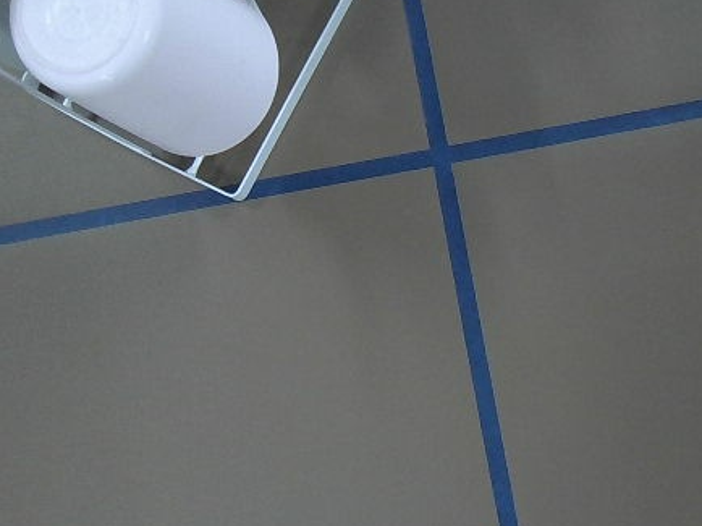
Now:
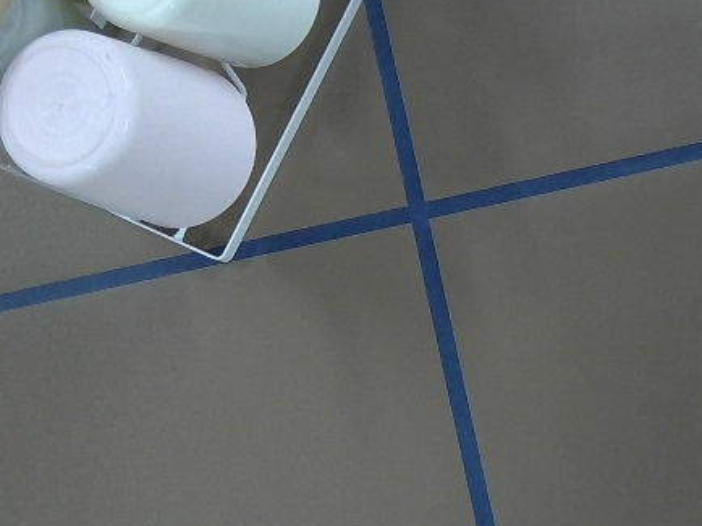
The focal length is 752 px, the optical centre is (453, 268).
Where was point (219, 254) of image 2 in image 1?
[233, 192]
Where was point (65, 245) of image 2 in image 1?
[73, 177]
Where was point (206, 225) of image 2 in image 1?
[222, 157]
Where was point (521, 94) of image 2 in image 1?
[551, 37]
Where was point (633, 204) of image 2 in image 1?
[663, 155]
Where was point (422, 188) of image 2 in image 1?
[446, 131]
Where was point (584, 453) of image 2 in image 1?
[603, 409]
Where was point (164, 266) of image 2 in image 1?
[175, 202]
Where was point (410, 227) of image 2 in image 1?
[431, 171]
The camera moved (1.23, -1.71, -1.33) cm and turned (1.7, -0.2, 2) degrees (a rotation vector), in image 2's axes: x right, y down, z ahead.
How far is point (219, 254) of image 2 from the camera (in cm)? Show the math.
Same point in image 1: (233, 192)
Lens distortion: small
With the camera's turn undone = (233, 192) rotated by (-1.7, 0.2, -2) degrees = (234, 222)
Disparity in y = 222 − 254 = -32 px
Pixels from centre = 222 − 268 = -46 px
Depth = (focal length × move down − pixels from centre × move ahead) / disparity = (752 × (-1.71) − (-46) × (-1.33)) / (-32) = (-1285.92 − 61.18) / (-32) = -1347.1 / (-32) = 42.1 cm
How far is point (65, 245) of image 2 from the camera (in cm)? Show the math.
Same point in image 1: (73, 177)
Lens distortion: small
With the camera's turn undone = (73, 177) rotated by (-1.7, 0.2, -2) degrees = (75, 213)
Disparity in y = 213 − 245 = -32 px
Pixels from centre = 213 − 268 = -55 px
Depth = (focal length × move down − pixels from centre × move ahead) / disparity = (752 × (-1.71) − (-55) × (-1.33)) / (-32) = (-1285.92 − 73.15) / (-32) = -1359.07 / (-32) = 42.5 cm
